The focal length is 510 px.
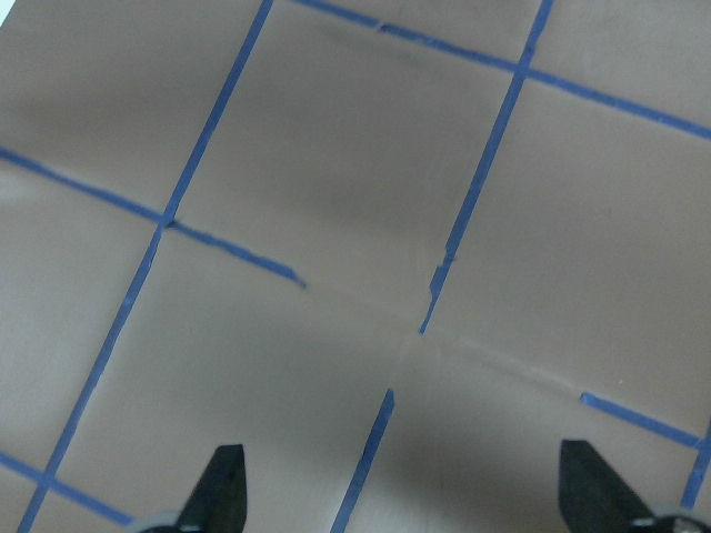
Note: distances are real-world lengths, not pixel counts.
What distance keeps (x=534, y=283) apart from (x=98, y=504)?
0.405 meters

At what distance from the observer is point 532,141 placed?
17.02 inches

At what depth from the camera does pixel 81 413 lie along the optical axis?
0.433 meters

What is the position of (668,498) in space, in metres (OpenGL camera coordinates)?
(0.239, -0.181, -0.397)

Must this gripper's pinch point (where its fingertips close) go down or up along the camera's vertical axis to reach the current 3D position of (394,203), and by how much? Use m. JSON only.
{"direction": "up", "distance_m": 0.111}

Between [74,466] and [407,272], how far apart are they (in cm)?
32.3

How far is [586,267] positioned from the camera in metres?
0.419

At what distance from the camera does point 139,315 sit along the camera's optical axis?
43.9 centimetres

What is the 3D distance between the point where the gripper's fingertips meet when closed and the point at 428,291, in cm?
27.1

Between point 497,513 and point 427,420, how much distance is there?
89 mm

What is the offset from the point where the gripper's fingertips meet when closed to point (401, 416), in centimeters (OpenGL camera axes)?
(2.1, -6.4, -25.6)

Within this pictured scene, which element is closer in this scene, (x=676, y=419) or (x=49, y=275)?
(x=676, y=419)

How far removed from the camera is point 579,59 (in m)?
0.437

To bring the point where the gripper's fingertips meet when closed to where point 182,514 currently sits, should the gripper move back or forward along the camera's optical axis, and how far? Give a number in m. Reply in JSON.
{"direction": "back", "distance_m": 0.049}

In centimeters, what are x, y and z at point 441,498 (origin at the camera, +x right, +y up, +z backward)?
(6.4, -18.5, -40.8)

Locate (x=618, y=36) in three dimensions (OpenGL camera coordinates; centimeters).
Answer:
(22.0, 19.6, -43.7)

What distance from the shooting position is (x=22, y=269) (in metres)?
0.449

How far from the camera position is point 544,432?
0.408m

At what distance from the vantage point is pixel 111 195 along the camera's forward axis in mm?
451

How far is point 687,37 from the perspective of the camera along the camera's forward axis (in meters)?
0.433

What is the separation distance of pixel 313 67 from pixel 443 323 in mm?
249

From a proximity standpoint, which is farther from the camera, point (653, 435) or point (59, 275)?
point (59, 275)

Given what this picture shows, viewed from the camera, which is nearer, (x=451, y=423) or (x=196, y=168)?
(x=451, y=423)

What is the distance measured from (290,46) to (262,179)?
123mm

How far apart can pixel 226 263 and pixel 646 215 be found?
35.1 centimetres
